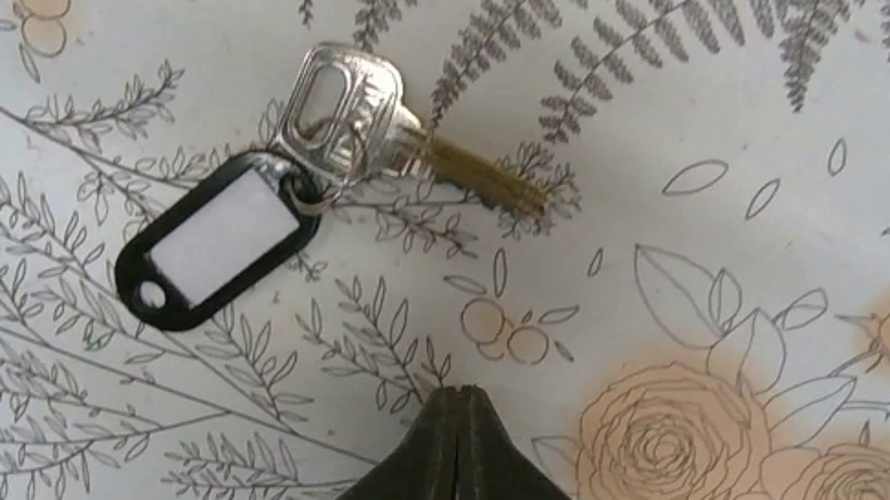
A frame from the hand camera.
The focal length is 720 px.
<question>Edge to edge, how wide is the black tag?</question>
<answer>0.9 in.</answer>
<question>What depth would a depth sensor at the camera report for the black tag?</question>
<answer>5.7 in.</answer>
